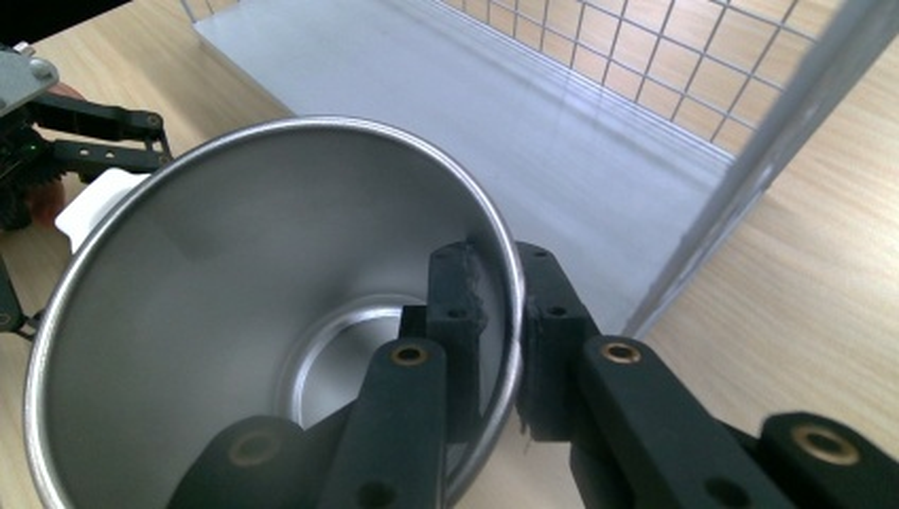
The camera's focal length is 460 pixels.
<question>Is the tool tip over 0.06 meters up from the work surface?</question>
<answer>Yes.</answer>
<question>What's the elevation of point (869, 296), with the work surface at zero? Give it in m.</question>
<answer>0.000 meters.</answer>
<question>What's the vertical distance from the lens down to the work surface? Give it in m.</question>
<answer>0.212 meters.</answer>
